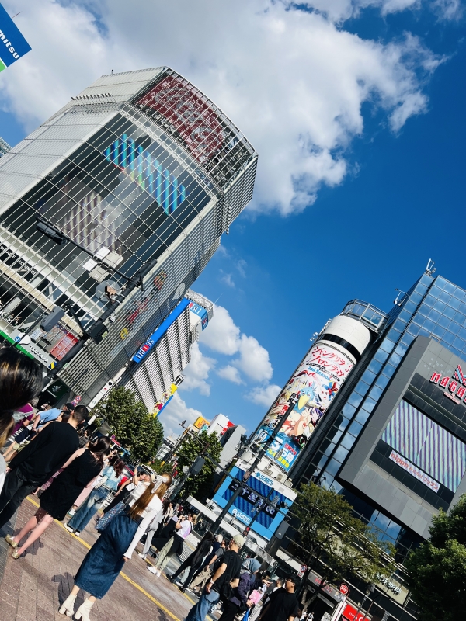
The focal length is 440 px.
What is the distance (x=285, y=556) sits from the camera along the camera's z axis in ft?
132

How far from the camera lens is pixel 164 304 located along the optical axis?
218 ft

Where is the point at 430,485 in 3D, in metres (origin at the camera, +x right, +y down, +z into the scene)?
(18.42, 16.32, 40.88)

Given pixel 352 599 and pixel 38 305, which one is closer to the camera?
pixel 352 599

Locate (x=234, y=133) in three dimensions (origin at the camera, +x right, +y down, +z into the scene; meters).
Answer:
(0.16, -24.91, 61.84)

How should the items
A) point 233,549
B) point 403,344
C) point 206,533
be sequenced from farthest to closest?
point 403,344 > point 206,533 > point 233,549

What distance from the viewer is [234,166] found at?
198 ft

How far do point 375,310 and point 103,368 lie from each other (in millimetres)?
38650

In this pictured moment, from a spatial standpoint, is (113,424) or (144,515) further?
(113,424)

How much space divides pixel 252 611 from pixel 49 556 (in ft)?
31.2

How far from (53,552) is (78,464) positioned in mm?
1932

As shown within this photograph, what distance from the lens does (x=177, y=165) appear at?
178 ft

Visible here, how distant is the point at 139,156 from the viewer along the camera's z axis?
52781 millimetres

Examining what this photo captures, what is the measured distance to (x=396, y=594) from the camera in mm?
36844

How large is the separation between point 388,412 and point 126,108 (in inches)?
1873

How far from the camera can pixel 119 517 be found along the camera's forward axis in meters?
5.79

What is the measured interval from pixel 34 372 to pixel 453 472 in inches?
1880

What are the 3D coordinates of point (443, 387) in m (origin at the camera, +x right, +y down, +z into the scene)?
(22.13, 8.14, 46.22)

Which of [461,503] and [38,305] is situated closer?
[461,503]

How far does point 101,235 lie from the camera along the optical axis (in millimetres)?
48344

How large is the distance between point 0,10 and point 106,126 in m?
44.8

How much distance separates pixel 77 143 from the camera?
51562 mm

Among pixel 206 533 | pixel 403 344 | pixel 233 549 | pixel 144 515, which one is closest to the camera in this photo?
pixel 144 515
